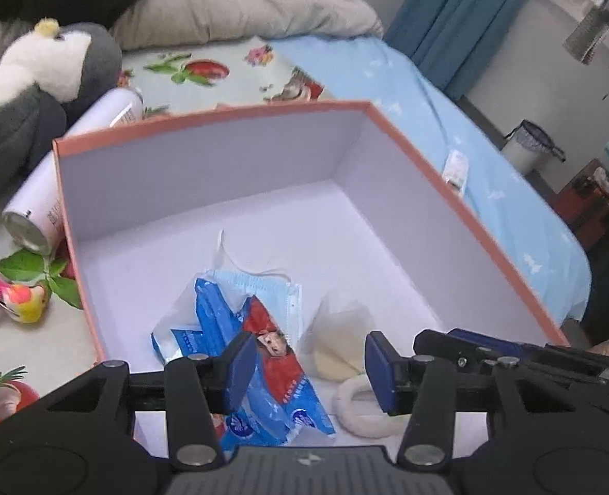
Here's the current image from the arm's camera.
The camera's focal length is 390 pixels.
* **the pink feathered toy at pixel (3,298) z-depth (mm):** 234
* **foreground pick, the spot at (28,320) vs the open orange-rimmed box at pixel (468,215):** spot at (28,320)
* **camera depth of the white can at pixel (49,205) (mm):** 270
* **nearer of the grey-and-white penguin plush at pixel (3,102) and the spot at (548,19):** grey-and-white penguin plush at pixel (3,102)
